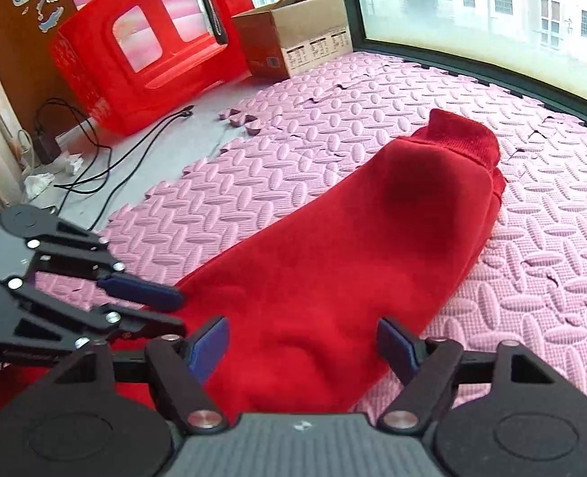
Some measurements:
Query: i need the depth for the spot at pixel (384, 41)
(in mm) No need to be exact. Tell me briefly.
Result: It's roughly 569 millimetres from the lens.
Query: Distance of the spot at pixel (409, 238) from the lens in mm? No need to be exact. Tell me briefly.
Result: It's 189 millimetres away.
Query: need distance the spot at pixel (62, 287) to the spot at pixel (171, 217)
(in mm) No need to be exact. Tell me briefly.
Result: Best guess: 145 millimetres.
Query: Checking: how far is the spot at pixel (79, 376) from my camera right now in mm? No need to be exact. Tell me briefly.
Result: It's about 70 millimetres away.
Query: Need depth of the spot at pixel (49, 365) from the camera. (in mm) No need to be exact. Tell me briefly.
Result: It's 127 millimetres away.
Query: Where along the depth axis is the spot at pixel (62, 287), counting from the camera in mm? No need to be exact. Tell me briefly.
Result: It's roughly 290 millimetres from the lens.
